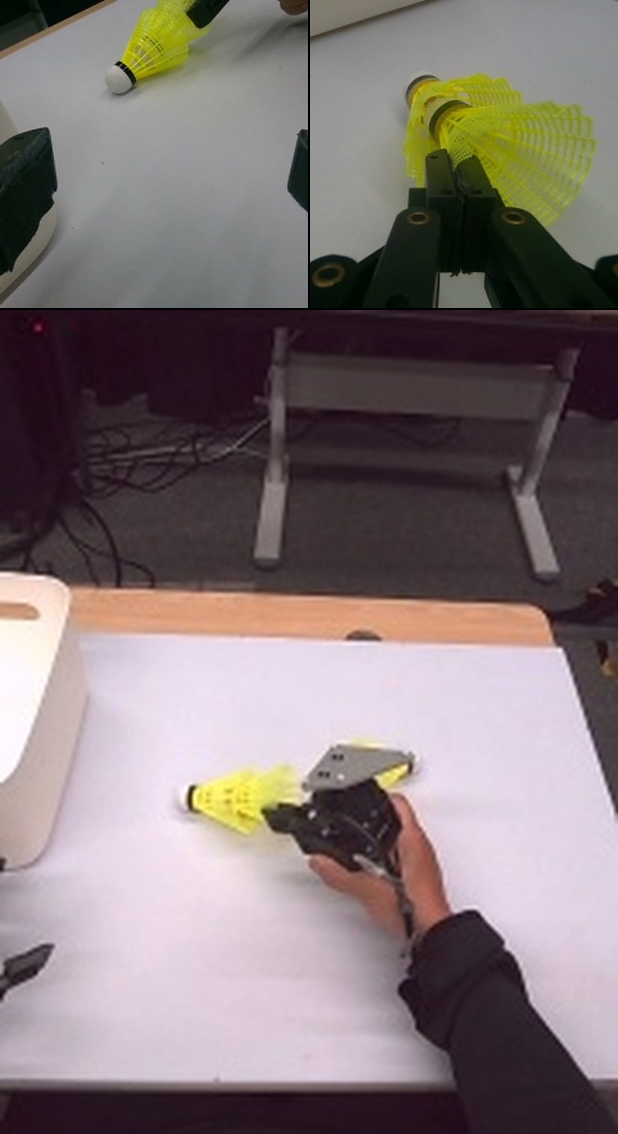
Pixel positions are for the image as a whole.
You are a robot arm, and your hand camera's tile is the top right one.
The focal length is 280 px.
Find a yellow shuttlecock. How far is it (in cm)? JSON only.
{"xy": [513, 154], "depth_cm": 15.7}
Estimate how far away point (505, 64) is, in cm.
22.1
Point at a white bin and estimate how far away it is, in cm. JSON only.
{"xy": [322, 19], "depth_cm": 24.2}
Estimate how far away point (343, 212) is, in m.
0.147
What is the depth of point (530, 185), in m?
0.145
